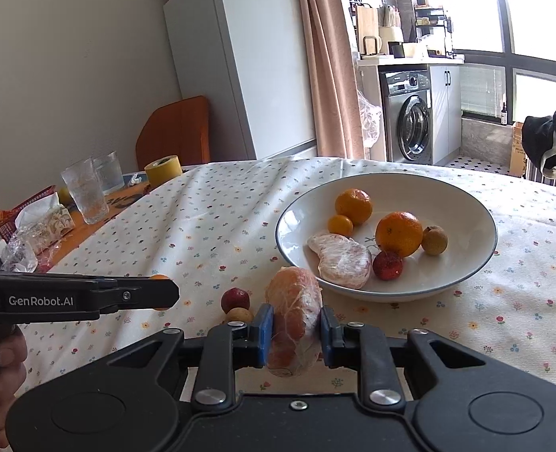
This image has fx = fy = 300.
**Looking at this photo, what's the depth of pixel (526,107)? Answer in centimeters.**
172.6 cm

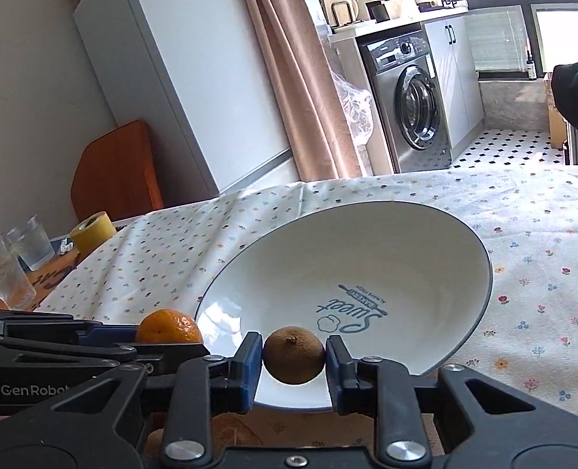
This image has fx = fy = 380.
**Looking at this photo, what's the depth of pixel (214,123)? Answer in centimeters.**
108.0 cm

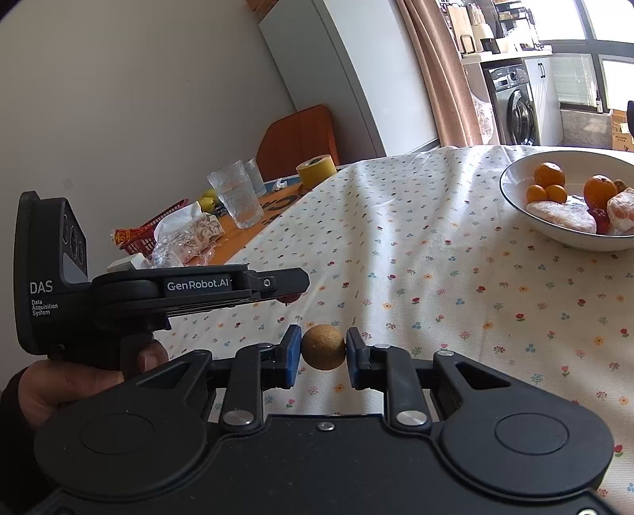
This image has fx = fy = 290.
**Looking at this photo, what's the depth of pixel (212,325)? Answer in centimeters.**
32.5 cm

